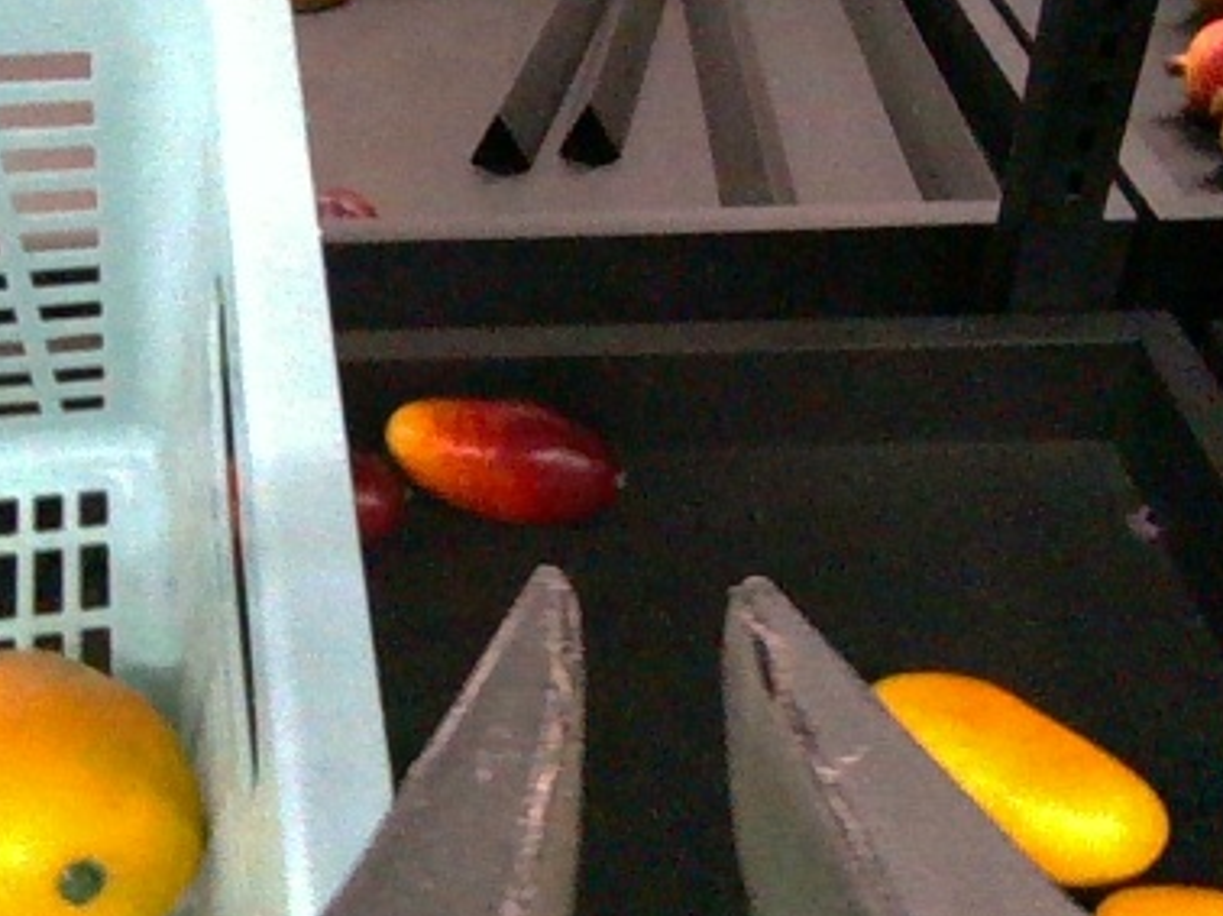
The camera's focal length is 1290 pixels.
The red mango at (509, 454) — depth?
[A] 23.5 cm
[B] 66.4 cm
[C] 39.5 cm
[B]
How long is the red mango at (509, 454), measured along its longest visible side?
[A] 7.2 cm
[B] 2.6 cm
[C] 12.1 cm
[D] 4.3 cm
[C]
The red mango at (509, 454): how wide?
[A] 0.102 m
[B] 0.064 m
[B]
